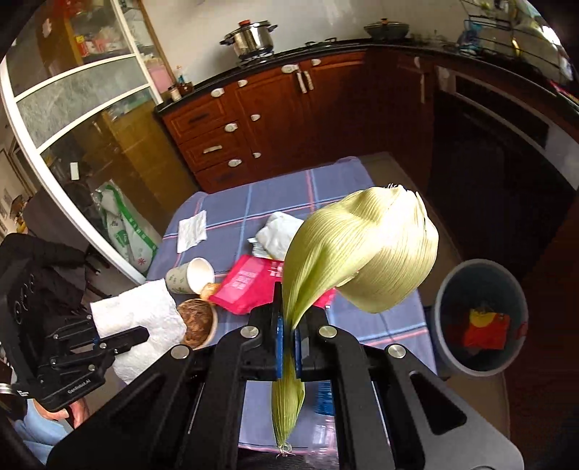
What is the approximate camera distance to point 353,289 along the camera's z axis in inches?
3.92

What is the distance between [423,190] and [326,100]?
2.197 feet

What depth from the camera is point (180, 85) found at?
1104mm

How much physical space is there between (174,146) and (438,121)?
138.9cm

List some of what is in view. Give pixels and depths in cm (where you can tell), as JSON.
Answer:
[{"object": "flat napkin", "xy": [191, 231], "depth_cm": 54.1}, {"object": "brown bowl", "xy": [197, 321], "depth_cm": 33.8}, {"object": "red snack bag", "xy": [249, 283], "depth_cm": 35.1}, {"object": "tipped paper cup", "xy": [190, 276], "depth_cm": 35.8}, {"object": "grey trash bin", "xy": [448, 347]}, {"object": "green corn husk", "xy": [361, 249], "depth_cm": 8.5}]

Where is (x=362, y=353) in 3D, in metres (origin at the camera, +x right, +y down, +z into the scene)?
(0.025, 0.040, 0.064)

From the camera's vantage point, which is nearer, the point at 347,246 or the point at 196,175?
the point at 347,246

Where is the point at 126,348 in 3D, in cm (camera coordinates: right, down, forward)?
(-14.8, 10.6, 14.6)

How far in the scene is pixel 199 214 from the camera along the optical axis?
58.9 cm

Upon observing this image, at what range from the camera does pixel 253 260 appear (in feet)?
1.243

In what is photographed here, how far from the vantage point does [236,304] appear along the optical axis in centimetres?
32.2

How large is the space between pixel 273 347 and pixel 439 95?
833 mm

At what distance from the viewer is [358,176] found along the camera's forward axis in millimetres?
507

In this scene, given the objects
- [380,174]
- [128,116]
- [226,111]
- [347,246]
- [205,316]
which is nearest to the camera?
[347,246]

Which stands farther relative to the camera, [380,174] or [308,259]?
[380,174]

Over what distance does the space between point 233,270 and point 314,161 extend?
1.062 metres

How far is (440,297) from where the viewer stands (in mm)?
305

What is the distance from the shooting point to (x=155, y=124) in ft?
3.302
